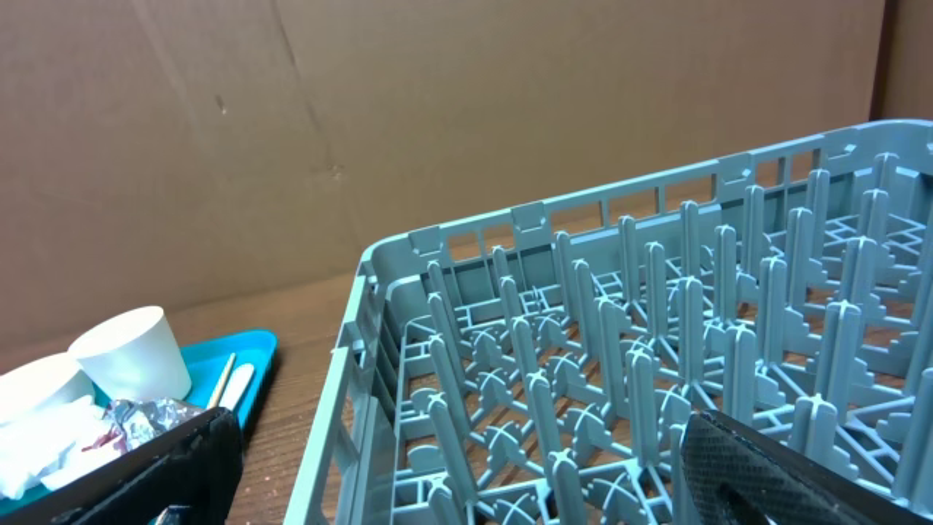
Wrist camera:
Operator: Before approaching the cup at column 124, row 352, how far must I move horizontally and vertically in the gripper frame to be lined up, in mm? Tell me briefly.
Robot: Move 282 mm to the left and 159 mm down.
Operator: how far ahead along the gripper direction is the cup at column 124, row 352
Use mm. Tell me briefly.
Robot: The cup at column 124, row 352 is 248 mm ahead.
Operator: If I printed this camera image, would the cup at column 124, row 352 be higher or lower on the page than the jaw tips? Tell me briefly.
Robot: In the camera image, the cup at column 124, row 352 appears higher than the jaw tips.
